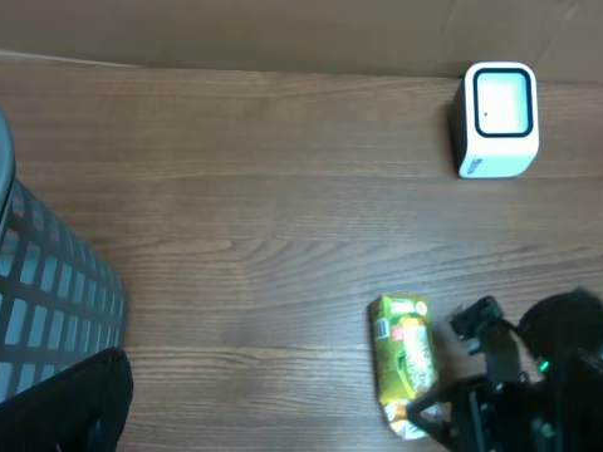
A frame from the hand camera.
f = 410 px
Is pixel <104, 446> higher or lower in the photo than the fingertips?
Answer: In the photo, pixel <104, 446> appears lower than the fingertips.
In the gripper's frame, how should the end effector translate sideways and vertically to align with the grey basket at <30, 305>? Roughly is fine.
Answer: Move 20 centimetres to the left and 9 centimetres down.
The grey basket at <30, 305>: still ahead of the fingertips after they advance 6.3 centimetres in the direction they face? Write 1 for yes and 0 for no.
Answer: 1
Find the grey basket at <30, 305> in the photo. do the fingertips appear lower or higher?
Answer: In the photo, the fingertips appear lower than the grey basket at <30, 305>.
